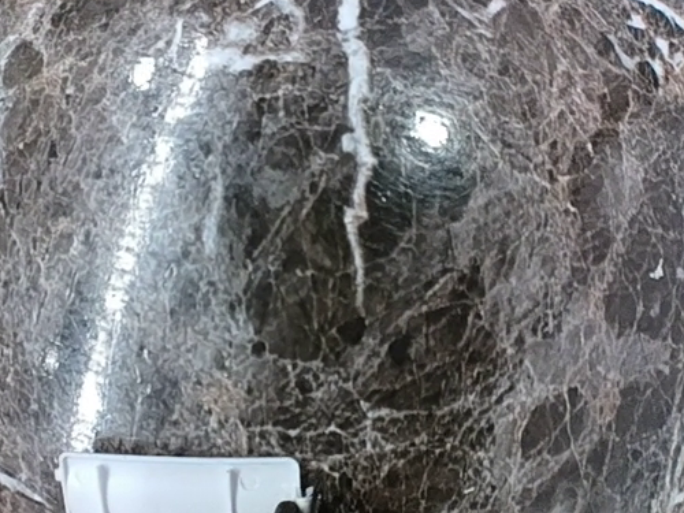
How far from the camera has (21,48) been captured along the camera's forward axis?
4.33 inches

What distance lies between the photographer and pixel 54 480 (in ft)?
0.308

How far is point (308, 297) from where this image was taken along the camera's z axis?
101mm

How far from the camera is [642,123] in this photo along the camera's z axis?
10.8cm

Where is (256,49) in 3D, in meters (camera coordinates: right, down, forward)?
(-0.021, -0.052, 0.109)

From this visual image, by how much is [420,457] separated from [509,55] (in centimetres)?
10.1

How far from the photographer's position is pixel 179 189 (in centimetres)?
10.4

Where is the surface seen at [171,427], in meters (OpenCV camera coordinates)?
(-0.038, 0.039, 0.097)

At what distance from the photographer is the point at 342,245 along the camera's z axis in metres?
0.103

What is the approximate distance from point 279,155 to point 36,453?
98mm

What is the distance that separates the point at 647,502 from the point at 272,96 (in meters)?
0.142

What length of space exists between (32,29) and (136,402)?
0.116 metres

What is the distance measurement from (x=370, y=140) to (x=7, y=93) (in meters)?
0.106

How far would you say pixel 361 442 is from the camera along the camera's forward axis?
9.7 cm

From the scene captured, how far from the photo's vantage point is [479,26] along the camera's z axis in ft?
0.364

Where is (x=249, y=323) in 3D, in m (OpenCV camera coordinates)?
(-0.020, 0.015, 0.100)

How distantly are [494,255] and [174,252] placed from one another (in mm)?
73

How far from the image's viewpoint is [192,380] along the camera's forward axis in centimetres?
9.8
